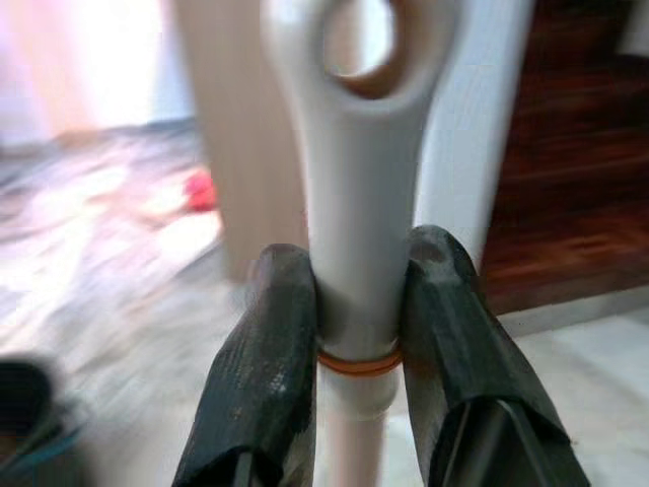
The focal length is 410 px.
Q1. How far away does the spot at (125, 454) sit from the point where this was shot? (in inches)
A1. 35 in

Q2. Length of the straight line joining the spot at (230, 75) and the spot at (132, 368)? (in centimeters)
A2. 79 cm

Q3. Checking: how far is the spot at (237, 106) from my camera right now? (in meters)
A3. 1.06 m

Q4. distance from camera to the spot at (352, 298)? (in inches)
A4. 3 in

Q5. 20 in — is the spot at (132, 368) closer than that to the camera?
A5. no

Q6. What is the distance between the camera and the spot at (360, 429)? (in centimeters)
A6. 11 cm

